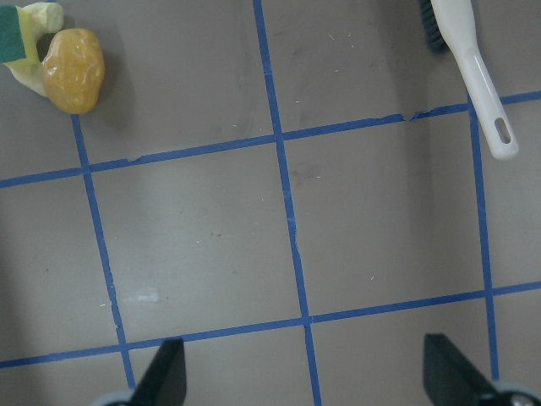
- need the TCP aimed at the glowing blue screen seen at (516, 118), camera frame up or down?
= No glowing blue screen visible
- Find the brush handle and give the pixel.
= (478, 75)
